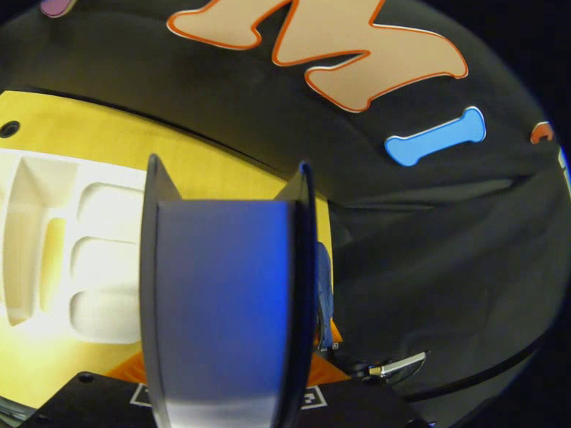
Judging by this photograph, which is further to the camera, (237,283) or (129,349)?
(129,349)

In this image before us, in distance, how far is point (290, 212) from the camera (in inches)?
3.18

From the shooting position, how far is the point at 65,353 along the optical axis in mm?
186

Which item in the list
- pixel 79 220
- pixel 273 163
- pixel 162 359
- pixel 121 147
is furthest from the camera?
pixel 273 163

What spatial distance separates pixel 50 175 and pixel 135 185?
0.403 ft

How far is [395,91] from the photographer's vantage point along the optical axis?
28.1 cm

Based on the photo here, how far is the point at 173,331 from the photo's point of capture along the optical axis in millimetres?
59

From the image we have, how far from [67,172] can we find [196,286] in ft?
0.87

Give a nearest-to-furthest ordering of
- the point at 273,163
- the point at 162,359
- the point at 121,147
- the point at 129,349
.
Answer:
the point at 162,359
the point at 129,349
the point at 121,147
the point at 273,163

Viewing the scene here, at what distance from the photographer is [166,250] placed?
6.6cm

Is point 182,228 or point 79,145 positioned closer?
point 182,228

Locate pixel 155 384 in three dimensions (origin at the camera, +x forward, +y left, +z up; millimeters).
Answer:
(50, 41, -68)

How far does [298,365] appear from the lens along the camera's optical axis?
0.06m

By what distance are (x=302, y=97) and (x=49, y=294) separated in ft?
1.83

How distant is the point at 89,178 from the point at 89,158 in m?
0.24

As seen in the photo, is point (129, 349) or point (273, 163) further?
point (273, 163)

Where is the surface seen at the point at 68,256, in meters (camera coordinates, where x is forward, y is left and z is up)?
(0.157, 0.218, -0.046)

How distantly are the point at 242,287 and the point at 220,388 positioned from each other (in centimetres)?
4.5

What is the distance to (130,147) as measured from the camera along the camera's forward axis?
0.40 metres

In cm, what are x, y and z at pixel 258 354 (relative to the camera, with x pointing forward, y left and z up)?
(6.4, 0.6, -5.3)

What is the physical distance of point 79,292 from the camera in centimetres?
15.9

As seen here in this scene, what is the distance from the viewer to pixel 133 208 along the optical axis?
0.739 ft

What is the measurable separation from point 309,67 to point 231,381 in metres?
0.36
